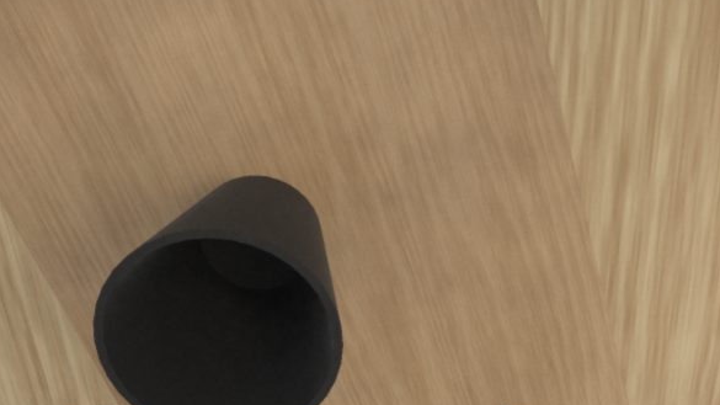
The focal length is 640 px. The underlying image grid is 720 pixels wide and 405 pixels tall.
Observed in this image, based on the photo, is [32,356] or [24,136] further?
[32,356]

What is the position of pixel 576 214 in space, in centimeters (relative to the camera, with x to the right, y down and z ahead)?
(9.1, 0.5, 27.1)

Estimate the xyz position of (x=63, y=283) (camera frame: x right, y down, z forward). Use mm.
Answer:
(-132, 36, 285)

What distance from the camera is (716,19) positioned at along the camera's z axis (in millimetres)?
243

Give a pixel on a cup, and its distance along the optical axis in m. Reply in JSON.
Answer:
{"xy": [225, 313], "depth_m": 0.262}

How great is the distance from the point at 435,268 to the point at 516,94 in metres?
0.082

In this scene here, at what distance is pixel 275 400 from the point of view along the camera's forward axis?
0.724 ft

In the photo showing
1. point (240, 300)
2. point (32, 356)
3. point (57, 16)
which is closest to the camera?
point (57, 16)

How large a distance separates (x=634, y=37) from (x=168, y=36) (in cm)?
17.8

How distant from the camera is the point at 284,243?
7.63 inches

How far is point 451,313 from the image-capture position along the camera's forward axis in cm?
28.9

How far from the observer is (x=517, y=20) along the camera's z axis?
0.243m

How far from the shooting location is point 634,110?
256mm

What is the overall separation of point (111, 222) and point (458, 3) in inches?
6.63

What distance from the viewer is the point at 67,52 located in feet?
0.814

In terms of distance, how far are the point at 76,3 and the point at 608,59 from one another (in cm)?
20.3

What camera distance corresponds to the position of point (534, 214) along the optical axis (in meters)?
0.271
